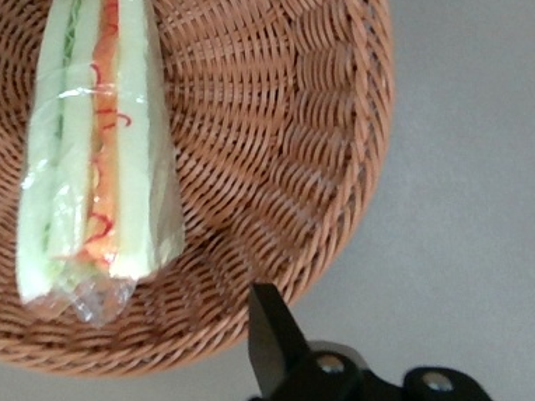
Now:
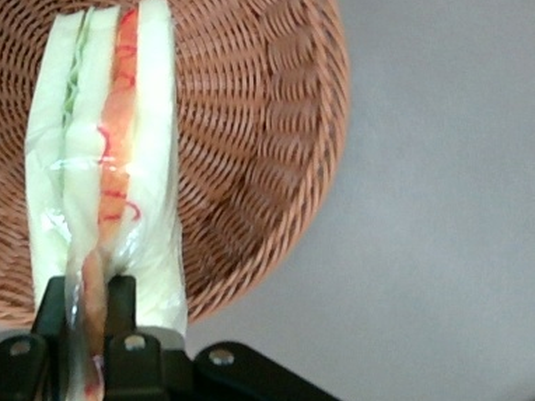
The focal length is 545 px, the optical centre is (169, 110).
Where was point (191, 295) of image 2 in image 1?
[169, 337]
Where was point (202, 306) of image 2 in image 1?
[181, 352]
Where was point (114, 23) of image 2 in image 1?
moved
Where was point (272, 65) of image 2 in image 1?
[299, 80]
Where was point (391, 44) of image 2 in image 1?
[444, 72]
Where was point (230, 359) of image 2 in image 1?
on the gripper
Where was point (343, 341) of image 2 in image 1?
out of view
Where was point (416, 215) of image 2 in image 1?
[443, 272]
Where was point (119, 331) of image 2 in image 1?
on the gripper
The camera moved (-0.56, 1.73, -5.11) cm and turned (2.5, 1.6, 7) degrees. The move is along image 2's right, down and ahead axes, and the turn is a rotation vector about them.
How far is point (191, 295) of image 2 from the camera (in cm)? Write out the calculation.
In image 1: (169, 337)
Lens distortion: small
Without the rotation = (169, 337) rotated by (-2.5, -1.6, -7) degrees = (183, 365)
Parallax in y = 365 - 295 = 70 px
Pixels from centre = 365 - 110 = 255 px
Depth = (focal length · move down - pixels from centre · move ahead) / parallax = (545 · 1.73 - 255 · (-5.11)) / 70 = (942.85 - (-1303.05)) / 70 = 2245.9 / 70 = 32.1 cm
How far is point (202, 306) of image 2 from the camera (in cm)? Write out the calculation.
In image 1: (181, 352)
Lens distortion: small
Without the rotation = (181, 352) rotated by (-2.5, -1.6, -7) degrees = (197, 378)
Parallax in y = 378 - 306 = 72 px
Pixels from centre = 378 - 110 = 268 px
Depth = (focal length · move down - pixels from centre · move ahead) / parallax = (545 · 1.73 - 268 · (-5.11)) / 72 = (942.85 - (-1369.48)) / 72 = 2312.33 / 72 = 32.1 cm
